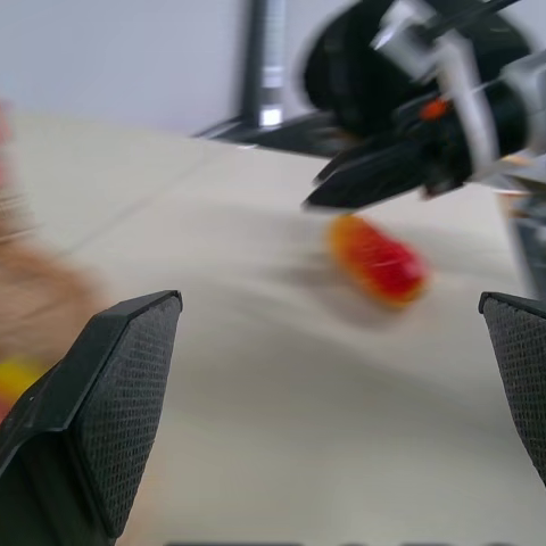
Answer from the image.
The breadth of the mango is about 2 inches.
